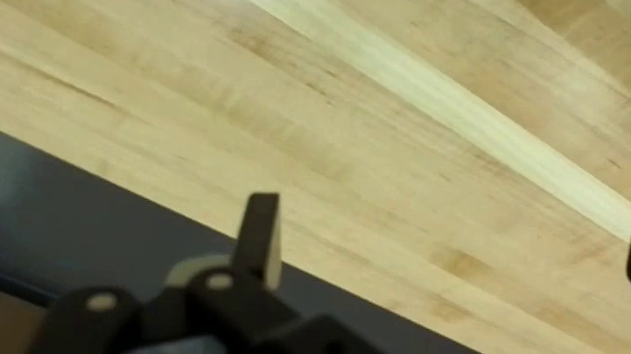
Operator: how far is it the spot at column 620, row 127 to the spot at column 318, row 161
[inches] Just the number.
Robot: 6.8
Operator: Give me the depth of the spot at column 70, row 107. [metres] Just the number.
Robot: 0.378
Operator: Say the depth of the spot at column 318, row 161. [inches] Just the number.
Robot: 15.4
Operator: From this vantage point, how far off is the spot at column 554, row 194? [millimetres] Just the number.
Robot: 396
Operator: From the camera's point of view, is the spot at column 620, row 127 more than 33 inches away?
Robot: nope
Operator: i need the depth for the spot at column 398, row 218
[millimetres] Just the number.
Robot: 427
